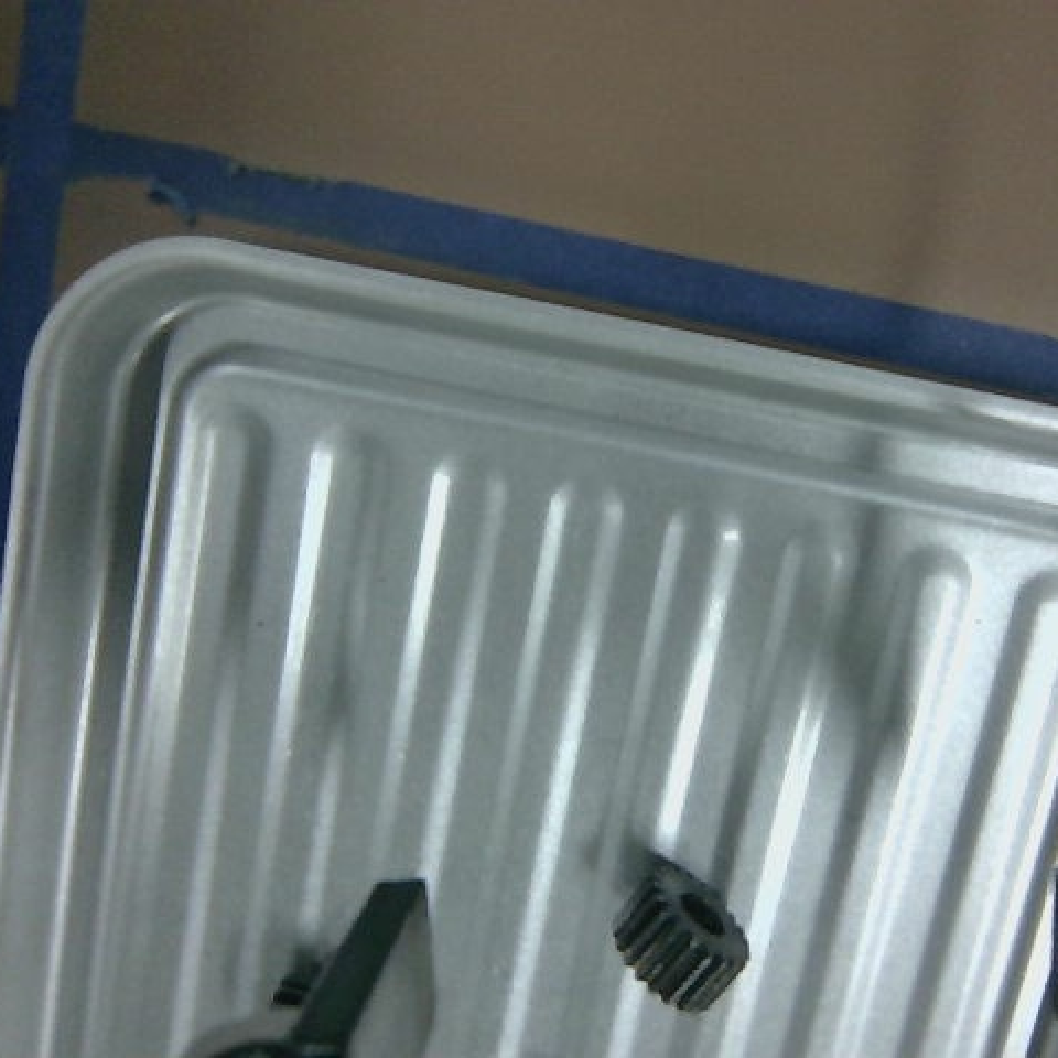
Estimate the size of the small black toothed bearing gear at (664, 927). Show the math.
Actual size: about 2.1 cm
Opposite edges: (628, 901), (732, 976)
Size in the image = sqrt((732 - 628)^2 + (976 - 901)^2) = 128 px
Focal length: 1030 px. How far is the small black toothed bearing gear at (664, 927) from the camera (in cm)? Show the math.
Distance = focal length * actual size / size in the image = 1030 * 2.1 / 128 = 16.9 cm
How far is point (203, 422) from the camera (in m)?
0.173
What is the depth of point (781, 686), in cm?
17.8
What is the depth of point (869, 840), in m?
0.182
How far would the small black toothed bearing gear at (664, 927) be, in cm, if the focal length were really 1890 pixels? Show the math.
Distance = focal length * actual size / size in the image = 1890 * 2.1 / 128 = 31.0 cm
